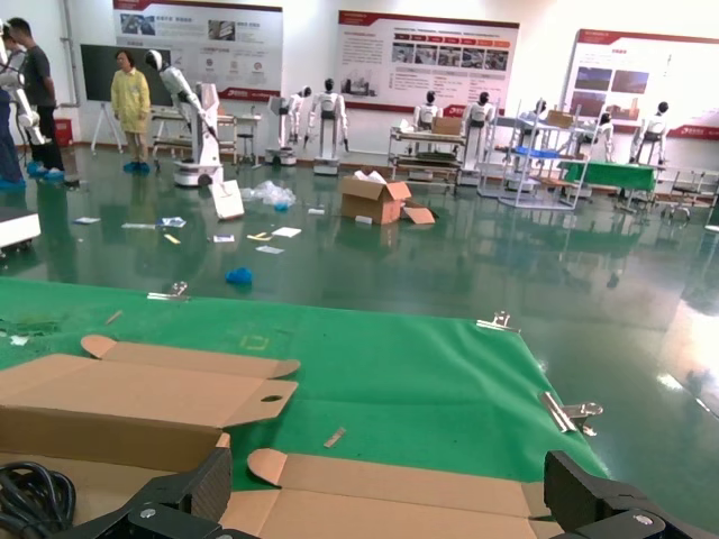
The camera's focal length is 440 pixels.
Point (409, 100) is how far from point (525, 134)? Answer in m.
1.887 m.
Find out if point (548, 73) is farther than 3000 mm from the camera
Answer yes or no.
Yes.
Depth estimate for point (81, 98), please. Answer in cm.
673.8 cm.
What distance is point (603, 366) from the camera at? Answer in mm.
2337 mm.
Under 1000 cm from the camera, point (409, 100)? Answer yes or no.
Yes.
